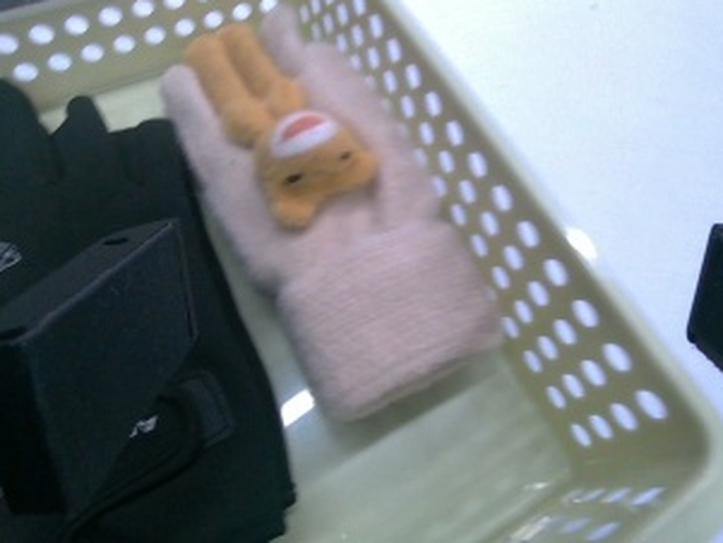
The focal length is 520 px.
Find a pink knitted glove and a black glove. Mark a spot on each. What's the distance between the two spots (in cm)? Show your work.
Pink knitted glove: at (371, 279), depth ≈ 18.0 cm
Black glove: at (49, 191), depth ≈ 19.4 cm
Gap across the image ≈ 12.6 cm
Depth gap = 19.4 − 18.0 = 1.4 cm
Straight-line distance = √(gap across the image² + depth gap²) = √(12.6² + 1.4²) = 12.7 cm
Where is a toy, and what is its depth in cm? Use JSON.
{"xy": [313, 162], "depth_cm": 18.1}
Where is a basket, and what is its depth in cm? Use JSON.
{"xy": [565, 445], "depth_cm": 19.4}
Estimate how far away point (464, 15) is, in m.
0.32
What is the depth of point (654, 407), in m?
0.14
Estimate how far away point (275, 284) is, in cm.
18.5
